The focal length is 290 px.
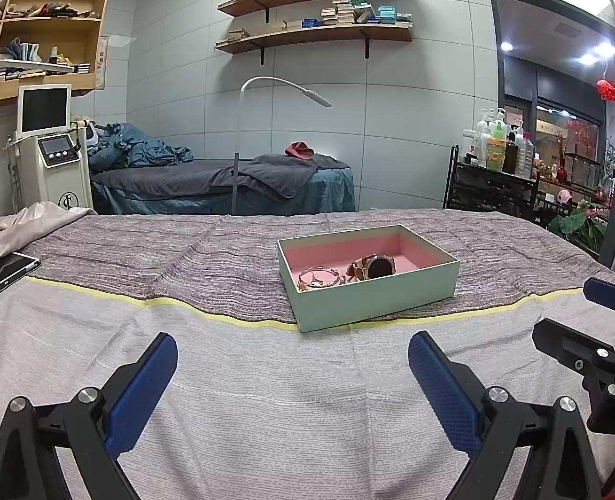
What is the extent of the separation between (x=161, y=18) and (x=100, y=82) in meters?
0.832

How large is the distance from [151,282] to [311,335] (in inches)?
8.59

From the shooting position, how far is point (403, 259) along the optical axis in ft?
1.416

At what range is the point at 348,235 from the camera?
424 mm

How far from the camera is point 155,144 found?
5.463 feet

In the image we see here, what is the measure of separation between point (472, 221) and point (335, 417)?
1.804 ft

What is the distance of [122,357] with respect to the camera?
0.215 m

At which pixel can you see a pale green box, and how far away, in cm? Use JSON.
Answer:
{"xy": [379, 297], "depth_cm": 29.4}

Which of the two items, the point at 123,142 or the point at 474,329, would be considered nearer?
the point at 474,329

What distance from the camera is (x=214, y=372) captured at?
21.8cm

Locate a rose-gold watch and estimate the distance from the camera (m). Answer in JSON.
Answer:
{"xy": [373, 269], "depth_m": 0.359}

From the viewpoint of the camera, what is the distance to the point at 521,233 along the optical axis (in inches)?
20.59

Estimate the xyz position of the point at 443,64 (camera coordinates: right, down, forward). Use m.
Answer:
(0.729, -0.967, 1.161)

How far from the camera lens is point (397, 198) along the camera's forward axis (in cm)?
154.1

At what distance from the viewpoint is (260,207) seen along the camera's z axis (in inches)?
41.42

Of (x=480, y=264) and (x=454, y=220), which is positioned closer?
(x=480, y=264)

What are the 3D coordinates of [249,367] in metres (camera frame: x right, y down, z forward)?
(-0.048, 0.100, 0.228)

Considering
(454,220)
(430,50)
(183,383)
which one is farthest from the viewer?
(430,50)

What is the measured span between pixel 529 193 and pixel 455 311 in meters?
0.892

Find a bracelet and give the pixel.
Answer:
[316, 276]
